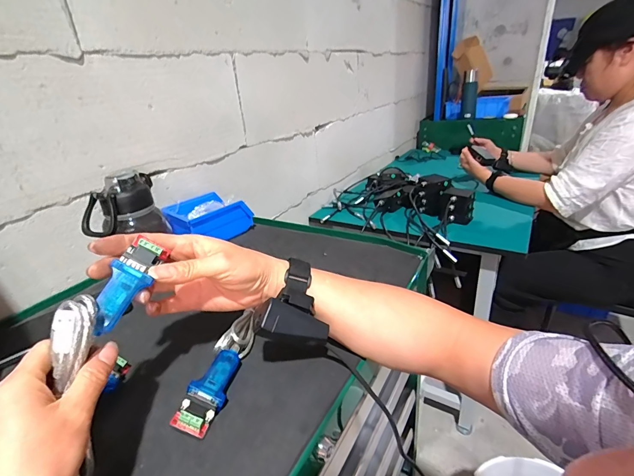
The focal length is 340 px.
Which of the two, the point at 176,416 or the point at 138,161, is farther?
the point at 138,161

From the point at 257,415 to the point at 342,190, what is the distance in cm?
99.0

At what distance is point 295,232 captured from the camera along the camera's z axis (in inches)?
26.75

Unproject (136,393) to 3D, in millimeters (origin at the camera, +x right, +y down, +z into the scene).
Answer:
(-186, 159, 353)

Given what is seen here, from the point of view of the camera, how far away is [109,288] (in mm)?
281

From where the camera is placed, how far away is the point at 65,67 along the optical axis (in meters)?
0.499

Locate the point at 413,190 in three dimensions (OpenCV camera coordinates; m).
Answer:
(0.294, -0.144, 1.043)

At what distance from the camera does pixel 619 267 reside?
1020 millimetres

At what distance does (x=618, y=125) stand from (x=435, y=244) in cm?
54.8

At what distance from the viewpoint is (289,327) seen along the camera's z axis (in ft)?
1.037

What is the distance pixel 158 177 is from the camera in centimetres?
65.2

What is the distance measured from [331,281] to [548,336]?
0.663ft

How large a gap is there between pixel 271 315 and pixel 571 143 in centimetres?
138.1

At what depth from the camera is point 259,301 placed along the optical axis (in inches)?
14.02

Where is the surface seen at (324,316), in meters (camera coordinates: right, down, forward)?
(0.008, 0.081, 0.353)

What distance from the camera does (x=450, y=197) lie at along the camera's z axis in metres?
0.951

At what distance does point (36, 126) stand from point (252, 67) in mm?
480

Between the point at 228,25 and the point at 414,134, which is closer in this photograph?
the point at 228,25

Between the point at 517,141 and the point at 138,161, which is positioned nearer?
the point at 138,161

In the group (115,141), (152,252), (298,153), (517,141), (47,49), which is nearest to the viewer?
(152,252)

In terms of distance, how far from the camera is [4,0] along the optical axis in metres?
0.428

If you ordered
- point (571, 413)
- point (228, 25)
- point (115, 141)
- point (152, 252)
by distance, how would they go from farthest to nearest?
point (228, 25) → point (115, 141) → point (152, 252) → point (571, 413)

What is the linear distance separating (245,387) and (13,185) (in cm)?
43.0
